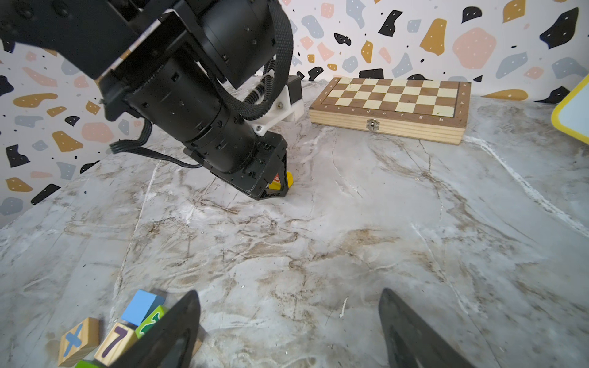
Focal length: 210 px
Move the end effector until it points at the blue block — how far in each direction, sideways and vertical? Spell it out. -> left: six inches, down: five inches
Would moving the gripper 6 inches in its pointing direction leave it still before the blue block? (yes/no) -> no
